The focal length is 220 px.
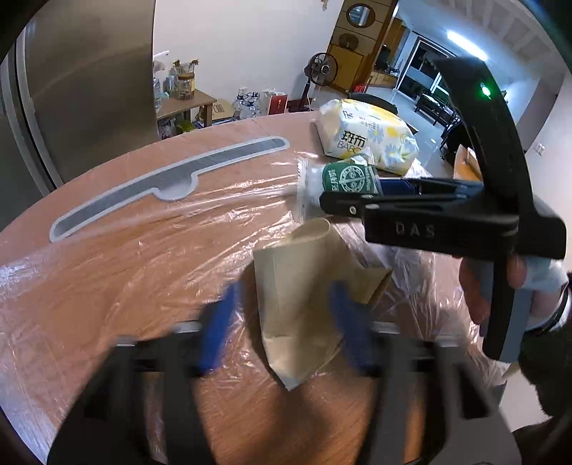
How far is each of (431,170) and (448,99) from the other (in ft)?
11.171

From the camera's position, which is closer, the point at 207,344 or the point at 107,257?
the point at 207,344

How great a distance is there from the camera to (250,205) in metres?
0.176

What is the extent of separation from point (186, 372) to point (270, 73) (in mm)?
2200

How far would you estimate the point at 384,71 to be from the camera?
361.8 cm

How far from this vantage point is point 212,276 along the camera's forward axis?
137 millimetres

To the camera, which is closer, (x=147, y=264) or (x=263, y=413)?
(x=263, y=413)

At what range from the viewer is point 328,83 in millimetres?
1845

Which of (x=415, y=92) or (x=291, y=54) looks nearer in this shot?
(x=291, y=54)

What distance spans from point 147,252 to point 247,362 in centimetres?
10.0

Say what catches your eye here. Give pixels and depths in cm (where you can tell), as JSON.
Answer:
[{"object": "crumpled beige paper napkin", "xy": [304, 300]}, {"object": "plastic-covered wooden table", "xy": [107, 286], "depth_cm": 11.1}, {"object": "wrapper", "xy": [343, 179], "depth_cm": 17.1}]

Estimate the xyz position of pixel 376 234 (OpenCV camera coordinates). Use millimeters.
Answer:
(47, 0, 104)

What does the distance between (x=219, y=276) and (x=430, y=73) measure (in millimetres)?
6521

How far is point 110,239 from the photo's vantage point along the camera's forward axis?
13.0cm

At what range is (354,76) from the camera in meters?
2.787

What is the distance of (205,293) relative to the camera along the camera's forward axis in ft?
0.424

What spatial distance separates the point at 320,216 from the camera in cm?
18.3

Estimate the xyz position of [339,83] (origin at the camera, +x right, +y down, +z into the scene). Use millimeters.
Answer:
(956, -2565, 3015)
